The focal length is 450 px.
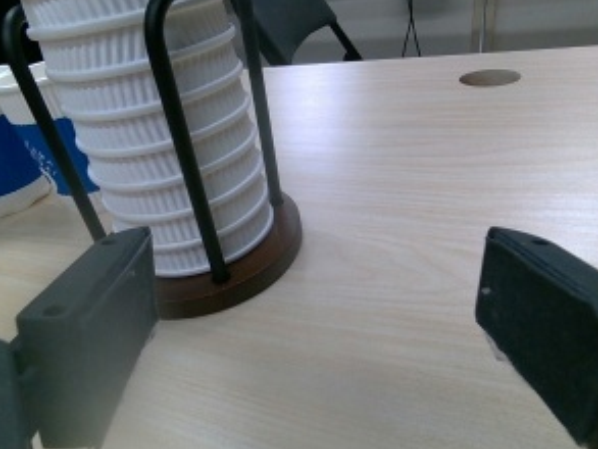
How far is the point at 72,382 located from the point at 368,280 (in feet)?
0.49

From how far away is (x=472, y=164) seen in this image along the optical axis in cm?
27.3

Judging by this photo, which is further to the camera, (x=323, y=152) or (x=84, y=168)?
(x=323, y=152)

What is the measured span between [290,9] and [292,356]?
36.68 inches

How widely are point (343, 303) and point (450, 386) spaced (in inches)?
2.14

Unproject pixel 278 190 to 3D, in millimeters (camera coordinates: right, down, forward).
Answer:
(-11, -18, 235)

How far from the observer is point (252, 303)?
0.20 meters

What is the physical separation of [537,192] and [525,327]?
0.17m

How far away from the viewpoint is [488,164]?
270 millimetres

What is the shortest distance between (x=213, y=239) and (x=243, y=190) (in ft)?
0.09

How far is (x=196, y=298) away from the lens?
18.8 cm

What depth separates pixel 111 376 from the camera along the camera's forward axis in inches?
2.90

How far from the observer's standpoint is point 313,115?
38.6cm

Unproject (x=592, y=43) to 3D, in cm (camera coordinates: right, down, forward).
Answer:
(89.6, -55.3, 139.1)

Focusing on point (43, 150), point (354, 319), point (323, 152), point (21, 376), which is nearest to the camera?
point (21, 376)

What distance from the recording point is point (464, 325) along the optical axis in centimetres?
17.0

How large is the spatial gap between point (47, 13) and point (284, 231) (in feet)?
0.43

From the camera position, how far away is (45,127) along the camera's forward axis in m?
0.18

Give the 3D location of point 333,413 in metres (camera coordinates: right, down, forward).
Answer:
(0.011, 0.062, 0.147)

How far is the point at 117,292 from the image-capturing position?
7.5 centimetres

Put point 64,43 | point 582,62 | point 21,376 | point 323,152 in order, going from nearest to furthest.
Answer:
1. point 21,376
2. point 64,43
3. point 323,152
4. point 582,62

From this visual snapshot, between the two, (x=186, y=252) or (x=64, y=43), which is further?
(x=186, y=252)

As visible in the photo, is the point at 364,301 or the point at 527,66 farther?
the point at 527,66
